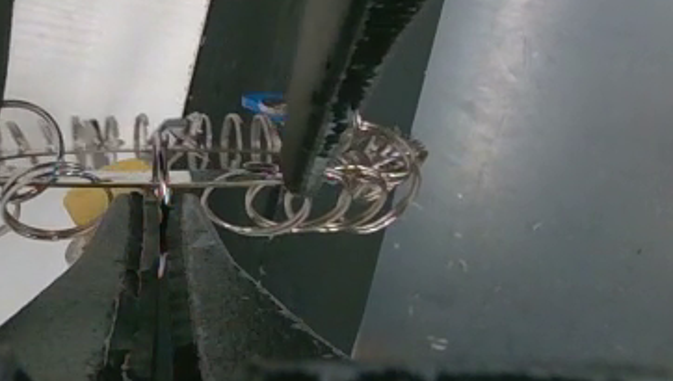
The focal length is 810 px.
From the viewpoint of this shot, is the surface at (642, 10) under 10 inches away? No
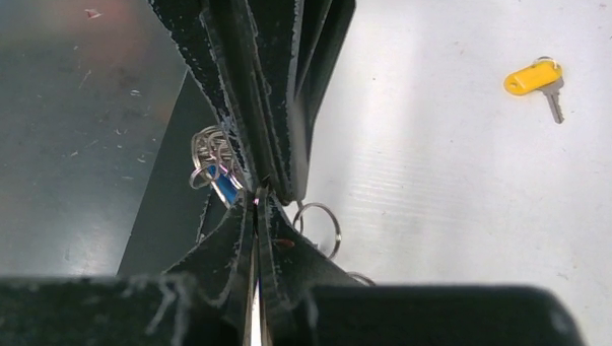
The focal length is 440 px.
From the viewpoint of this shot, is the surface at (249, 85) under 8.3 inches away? Yes
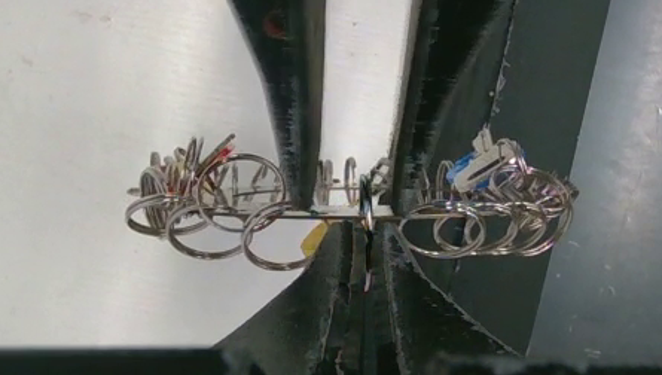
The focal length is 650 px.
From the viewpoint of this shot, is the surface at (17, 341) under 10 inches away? No
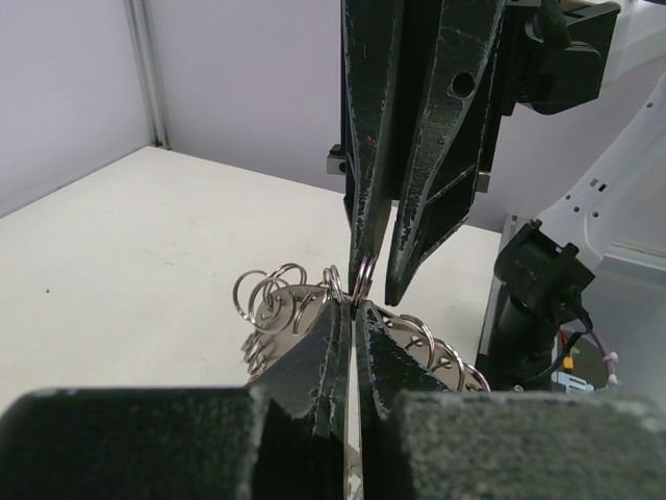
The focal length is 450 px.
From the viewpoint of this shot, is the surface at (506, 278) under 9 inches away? No
